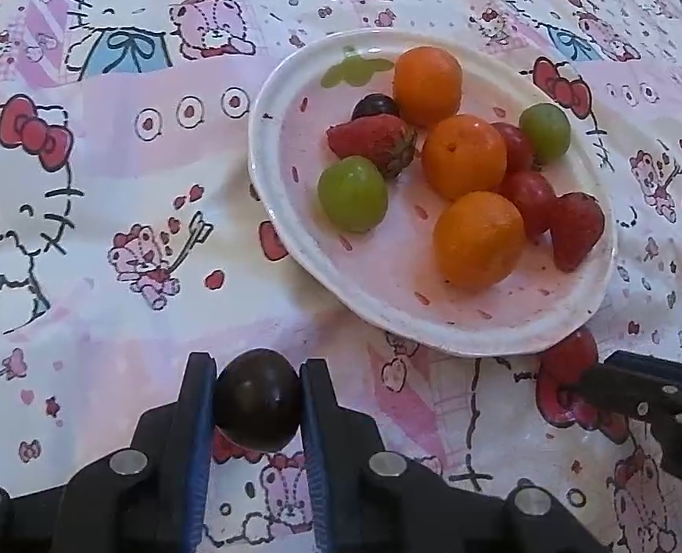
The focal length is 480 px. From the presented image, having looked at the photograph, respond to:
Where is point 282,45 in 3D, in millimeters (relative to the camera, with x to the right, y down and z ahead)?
(-30, -132, 251)

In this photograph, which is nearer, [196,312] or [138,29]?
[196,312]

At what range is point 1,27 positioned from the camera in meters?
0.198

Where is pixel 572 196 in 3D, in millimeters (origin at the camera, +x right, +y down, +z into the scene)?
(117, -37, 219)

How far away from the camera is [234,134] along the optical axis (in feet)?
0.725

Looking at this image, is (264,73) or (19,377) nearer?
(19,377)

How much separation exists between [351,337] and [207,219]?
0.080 metres

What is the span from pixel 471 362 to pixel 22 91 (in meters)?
0.253

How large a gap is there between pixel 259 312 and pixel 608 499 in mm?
181

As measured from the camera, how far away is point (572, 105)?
287mm

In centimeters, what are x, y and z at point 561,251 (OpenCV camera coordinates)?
(11.0, -1.1, 22.1)

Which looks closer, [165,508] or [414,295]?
[165,508]

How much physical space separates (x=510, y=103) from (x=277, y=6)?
0.158 metres

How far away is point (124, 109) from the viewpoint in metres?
0.214

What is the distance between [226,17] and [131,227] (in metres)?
0.140

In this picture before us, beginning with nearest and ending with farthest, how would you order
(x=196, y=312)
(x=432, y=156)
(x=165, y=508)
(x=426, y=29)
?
(x=165, y=508)
(x=196, y=312)
(x=432, y=156)
(x=426, y=29)

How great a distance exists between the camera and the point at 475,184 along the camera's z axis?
0.220m

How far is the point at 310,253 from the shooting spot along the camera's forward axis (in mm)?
185

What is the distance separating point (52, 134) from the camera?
193 mm

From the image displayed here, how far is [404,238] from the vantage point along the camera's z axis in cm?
22.7

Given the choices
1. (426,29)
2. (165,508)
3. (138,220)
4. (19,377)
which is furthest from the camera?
(426,29)

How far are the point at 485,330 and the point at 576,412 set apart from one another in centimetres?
6.9

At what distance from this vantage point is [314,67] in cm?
24.2
